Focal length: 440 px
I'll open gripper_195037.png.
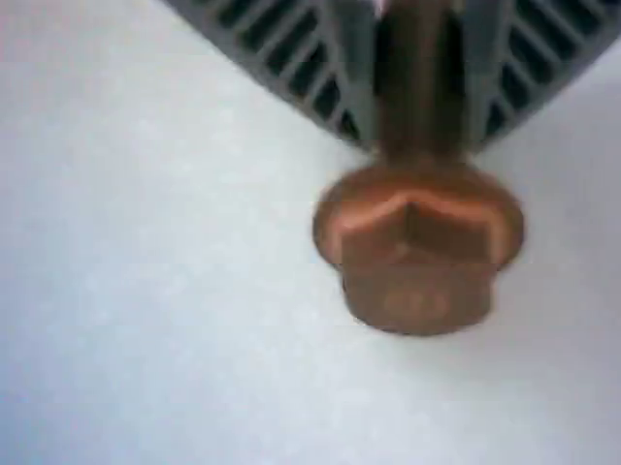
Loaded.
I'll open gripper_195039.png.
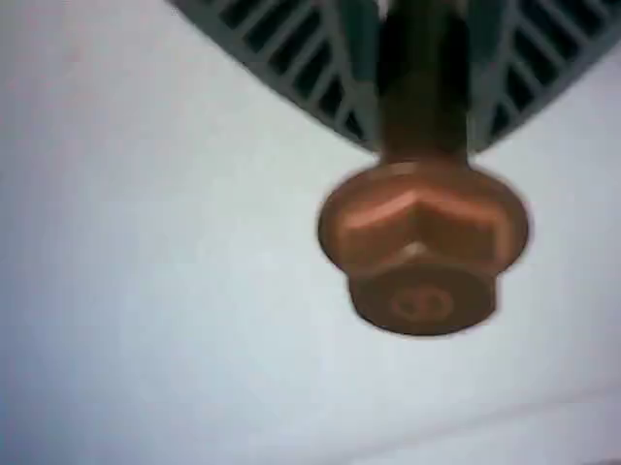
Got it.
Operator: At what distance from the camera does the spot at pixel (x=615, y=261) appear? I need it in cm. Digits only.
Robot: 25.2
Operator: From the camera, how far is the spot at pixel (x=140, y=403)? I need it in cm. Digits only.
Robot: 29.1
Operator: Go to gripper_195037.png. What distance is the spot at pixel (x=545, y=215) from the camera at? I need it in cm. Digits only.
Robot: 12.3
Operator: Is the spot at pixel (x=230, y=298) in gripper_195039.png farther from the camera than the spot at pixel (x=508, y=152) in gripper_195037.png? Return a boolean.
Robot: True
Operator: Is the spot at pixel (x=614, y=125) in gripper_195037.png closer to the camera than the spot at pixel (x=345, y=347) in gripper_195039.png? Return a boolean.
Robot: True
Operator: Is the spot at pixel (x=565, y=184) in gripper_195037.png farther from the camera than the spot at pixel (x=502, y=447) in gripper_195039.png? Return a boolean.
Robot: False
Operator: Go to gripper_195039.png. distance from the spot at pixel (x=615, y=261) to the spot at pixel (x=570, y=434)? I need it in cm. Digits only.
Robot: 10.4
